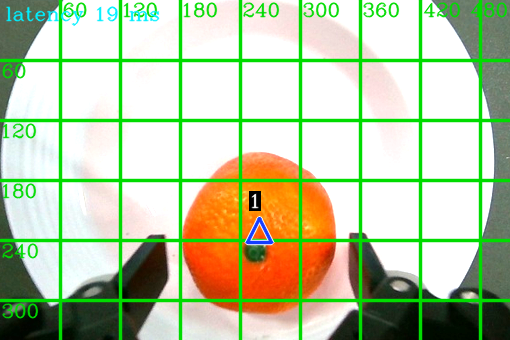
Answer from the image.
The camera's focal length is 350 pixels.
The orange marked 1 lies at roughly 5.2 inches from the camera.
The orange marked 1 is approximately 2.5 inches in width.
